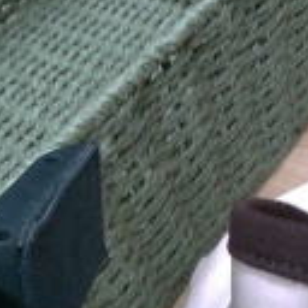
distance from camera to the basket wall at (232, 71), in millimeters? about 194mm
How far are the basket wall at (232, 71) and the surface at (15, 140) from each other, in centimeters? about 17.2cm
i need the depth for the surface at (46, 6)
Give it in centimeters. about 41.7cm
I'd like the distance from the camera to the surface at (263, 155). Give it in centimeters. about 24.6cm
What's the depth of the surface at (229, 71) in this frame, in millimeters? about 194mm
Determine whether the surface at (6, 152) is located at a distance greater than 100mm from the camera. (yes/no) yes
